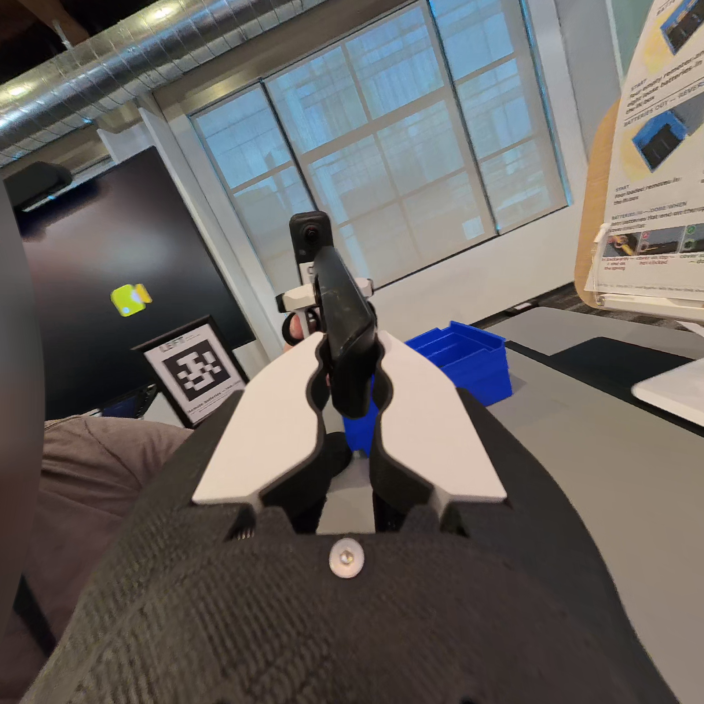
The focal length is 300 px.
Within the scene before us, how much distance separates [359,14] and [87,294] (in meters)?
2.940

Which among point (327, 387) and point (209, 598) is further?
point (327, 387)

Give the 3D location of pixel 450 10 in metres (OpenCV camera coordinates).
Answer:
(0.821, -2.849, 2.464)

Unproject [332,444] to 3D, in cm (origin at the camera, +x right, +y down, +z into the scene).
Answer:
(-3.7, 17.4, 55.6)

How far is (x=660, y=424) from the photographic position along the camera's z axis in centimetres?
33.1

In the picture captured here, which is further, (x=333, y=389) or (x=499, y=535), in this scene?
(x=333, y=389)

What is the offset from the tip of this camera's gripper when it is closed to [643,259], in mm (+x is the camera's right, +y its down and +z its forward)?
(308, -91, 165)

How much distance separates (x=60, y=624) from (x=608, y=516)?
1.707 ft

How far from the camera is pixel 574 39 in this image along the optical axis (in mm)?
2378

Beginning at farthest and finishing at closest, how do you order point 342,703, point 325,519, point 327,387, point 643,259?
point 325,519, point 643,259, point 327,387, point 342,703

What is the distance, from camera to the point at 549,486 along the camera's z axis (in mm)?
65

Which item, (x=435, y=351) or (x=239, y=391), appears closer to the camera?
(x=239, y=391)

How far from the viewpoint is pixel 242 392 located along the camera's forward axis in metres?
0.093

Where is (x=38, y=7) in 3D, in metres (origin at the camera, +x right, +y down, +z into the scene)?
(-1.855, -2.042, 1.749)

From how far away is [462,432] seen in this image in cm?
7.9

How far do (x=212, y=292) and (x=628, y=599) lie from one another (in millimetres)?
1620

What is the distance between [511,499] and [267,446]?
0.188 ft

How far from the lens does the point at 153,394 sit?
1.657 m

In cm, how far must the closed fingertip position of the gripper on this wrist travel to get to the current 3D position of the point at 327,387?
4.1

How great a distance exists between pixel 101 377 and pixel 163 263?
718 millimetres

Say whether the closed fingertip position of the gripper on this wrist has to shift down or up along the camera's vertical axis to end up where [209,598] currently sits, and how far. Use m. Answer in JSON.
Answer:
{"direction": "down", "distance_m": 0.044}

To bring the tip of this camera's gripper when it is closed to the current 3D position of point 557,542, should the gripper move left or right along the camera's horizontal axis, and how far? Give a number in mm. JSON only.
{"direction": "right", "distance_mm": 40}

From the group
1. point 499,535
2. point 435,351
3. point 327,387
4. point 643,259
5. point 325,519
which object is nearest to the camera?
point 499,535

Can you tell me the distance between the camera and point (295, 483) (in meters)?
0.068

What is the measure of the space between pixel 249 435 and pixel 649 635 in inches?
11.86

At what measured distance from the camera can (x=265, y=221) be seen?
283.9cm

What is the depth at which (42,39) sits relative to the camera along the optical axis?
6.791 ft
